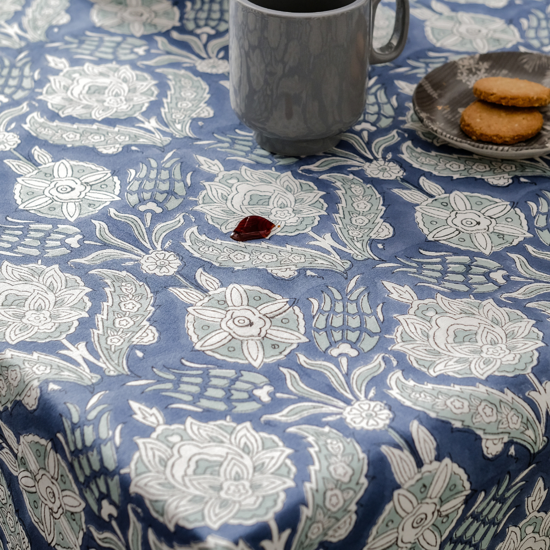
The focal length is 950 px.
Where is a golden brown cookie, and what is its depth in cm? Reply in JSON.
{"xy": [500, 122], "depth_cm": 60.6}
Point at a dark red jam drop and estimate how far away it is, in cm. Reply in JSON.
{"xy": [252, 229], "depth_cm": 55.7}
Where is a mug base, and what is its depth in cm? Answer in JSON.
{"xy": [296, 145], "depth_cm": 61.2}
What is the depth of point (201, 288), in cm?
51.7
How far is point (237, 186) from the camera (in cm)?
59.4
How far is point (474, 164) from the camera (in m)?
0.616
